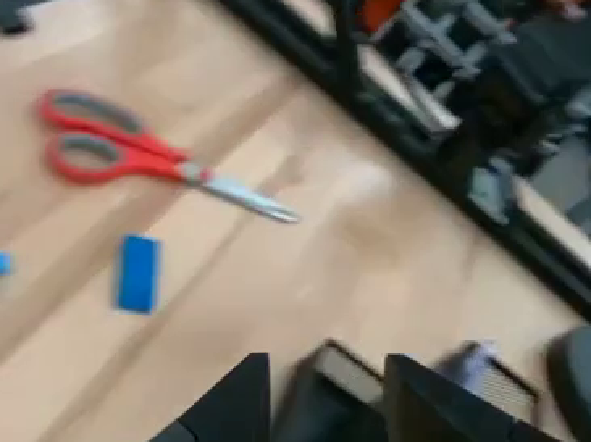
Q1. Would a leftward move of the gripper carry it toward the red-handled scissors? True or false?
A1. true

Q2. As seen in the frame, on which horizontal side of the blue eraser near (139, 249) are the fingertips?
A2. right

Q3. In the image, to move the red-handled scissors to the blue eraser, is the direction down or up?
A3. down

